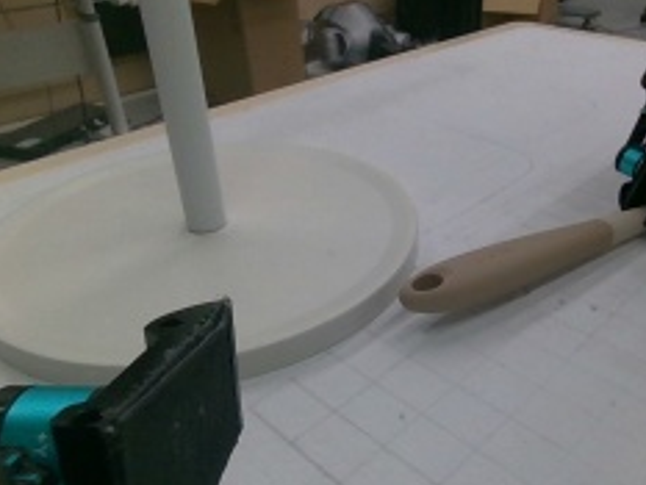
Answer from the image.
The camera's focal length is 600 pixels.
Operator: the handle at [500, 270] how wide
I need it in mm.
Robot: Somewhere near 21 mm.
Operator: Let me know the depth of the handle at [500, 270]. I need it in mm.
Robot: It's 254 mm away.
